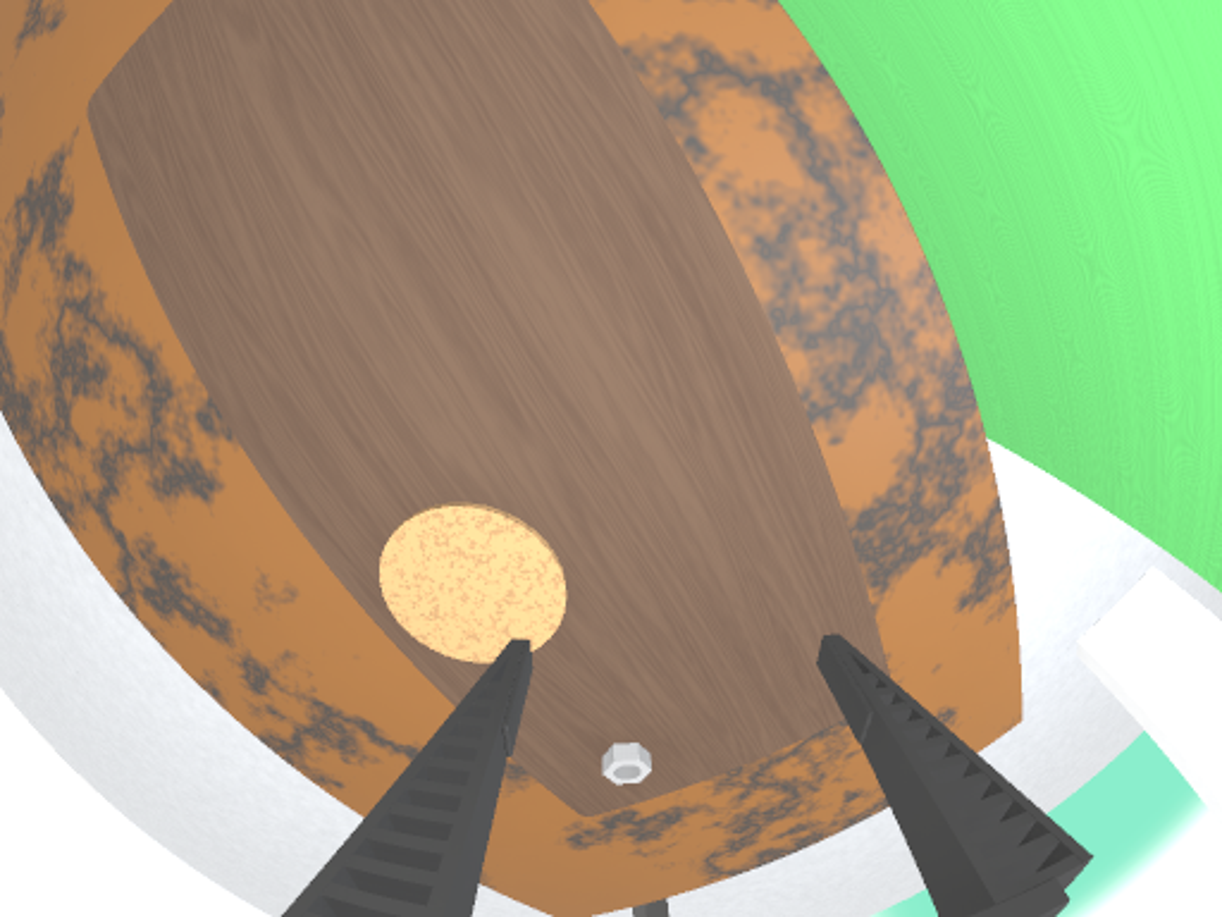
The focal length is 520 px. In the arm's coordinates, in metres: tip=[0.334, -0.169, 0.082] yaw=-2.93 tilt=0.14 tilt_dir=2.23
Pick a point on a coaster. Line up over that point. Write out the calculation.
Coaster: pixel (471, 581)
Spot straight below the gripper: (641, 487)
Offset right in the picture ≈ -0.076 m
Offset up in the picture ≈ -0.045 m
Picture right, in the arm's axes = (cos(yaw), sin(yaw)) = (cos(-2.93), sin(-2.93)) = (-0.978, -0.210)
Picture up, in the arm's axes = (-sin(yaw), cos(yaw)) = (0.210, -0.978)
Move = offset right * picture right + offset up * picture up = -0.076 * (-0.978, -0.210) + (-0.045) * (0.210, -0.978) = (0.065, 0.060) m
Target = tip + move = (0.334, -0.169) + (0.065, 0.060) = (0.399, -0.109) m
Length of the move = sqrt(0.065^2 + 0.060^2) = 0.088 m
Lined up before the move (within 0.02 m)? 0.088 >= 0.02, so no
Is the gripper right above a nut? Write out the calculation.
Nut: pixel (626, 755)
Spot straight below the gripper: (641, 487)
Offset right in the picture ≈ -0.003 m
Offset up in the picture ≈ -0.170 m
Picture right, in the arm's axes = (cos(yaw), sin(yaw)) = (cos(-2.93), sin(-2.93)) = (-0.978, -0.210)
Picture up, in the arm's axes = (-sin(yaw), cos(yaw)) = (0.210, -0.978)
Move = offset right * picture right + offset up * picture up = -0.003 * (-0.978, -0.210) + (-0.170) * (0.210, -0.978) = (-0.033, 0.167) m
Target = tip + move = (0.334, -0.169) + (-0.033, 0.167) = (0.301, -0.002) m
Length of the move = sqrt((-0.033)^2 + 0.167^2) = 0.170 m
Lined up (within 0.02 m)? 0.170 >= 0.02, so no
